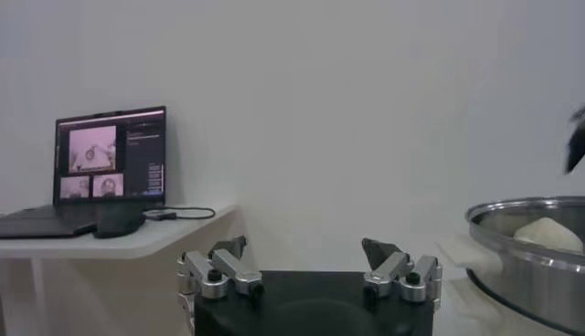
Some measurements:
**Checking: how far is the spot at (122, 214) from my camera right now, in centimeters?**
Looks like 53.2 centimeters.

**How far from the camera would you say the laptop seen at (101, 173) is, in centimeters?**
Estimated at 78.7 centimeters.

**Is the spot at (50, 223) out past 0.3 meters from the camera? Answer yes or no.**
yes

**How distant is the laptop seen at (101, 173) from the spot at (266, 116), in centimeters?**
About 46.6 centimeters apart.

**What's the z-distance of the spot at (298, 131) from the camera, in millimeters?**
Looks like 721 millimeters.

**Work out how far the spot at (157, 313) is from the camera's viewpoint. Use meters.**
0.824 meters or so.

